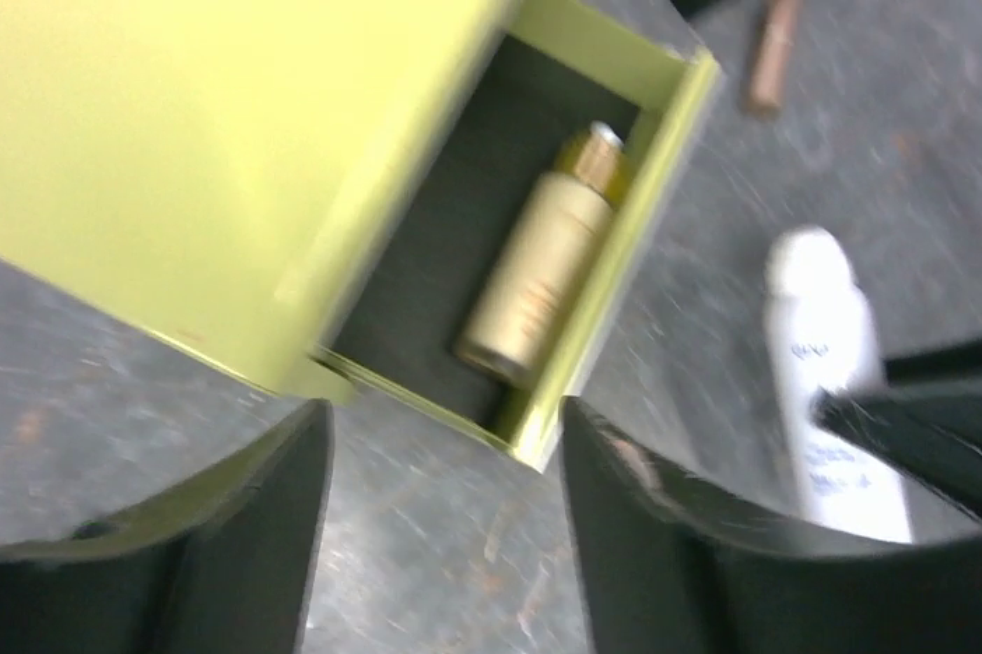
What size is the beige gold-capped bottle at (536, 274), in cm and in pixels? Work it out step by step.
Actual span: about 15.4 cm
Edges: (489, 370), (609, 128)
Apparent span = sqrt((609 - 489)^2 + (370 - 128)^2) = 270 px
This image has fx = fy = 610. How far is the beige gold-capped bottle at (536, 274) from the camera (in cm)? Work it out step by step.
Distance from the camera = focal length * actual span / apparent span = 610 * 15.4 / 270 = 34.8 cm
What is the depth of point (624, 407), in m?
0.363
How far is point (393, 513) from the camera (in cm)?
35.1
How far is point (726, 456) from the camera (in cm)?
36.0
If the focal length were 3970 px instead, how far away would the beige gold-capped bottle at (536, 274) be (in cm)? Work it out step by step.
Distance from the camera = focal length * actual span / apparent span = 3970 * 15.4 / 270 = 226.4 cm
